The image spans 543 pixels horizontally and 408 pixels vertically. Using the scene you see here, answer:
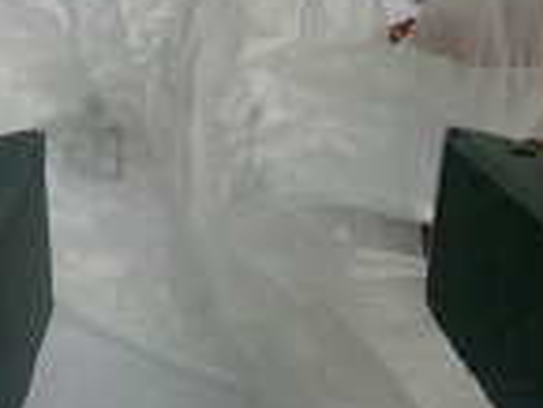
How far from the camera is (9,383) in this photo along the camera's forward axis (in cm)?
8.4

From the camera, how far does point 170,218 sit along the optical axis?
0.601 feet

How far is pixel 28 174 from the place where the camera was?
9.6 centimetres

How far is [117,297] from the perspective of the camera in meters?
0.17

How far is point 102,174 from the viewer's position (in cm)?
19.1

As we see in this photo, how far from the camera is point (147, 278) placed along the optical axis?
174 millimetres

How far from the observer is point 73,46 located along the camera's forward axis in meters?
0.18

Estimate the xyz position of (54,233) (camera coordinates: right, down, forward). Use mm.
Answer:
(-49, 7, 178)

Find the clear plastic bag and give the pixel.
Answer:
(278, 50)

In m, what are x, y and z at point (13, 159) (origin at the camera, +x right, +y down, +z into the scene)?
(-0.032, -0.006, 0.098)

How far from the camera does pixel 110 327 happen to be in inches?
6.60
